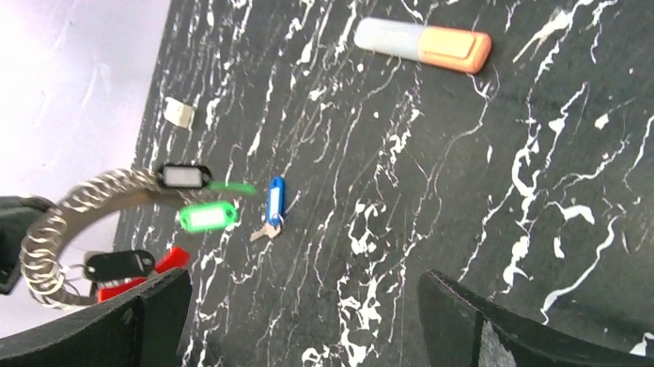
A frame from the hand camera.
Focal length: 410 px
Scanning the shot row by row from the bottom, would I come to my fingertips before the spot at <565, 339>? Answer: No.
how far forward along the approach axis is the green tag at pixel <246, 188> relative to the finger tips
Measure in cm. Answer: 23.9 cm.
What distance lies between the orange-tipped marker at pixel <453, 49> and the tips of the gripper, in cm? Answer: 19.2 cm.
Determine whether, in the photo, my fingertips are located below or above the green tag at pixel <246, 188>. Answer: Below.
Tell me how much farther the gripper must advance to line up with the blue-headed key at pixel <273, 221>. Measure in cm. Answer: 18.0 cm.
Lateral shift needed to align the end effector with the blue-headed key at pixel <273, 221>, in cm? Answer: 3.8 cm to the left.
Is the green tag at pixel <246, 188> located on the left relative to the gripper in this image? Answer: Yes.
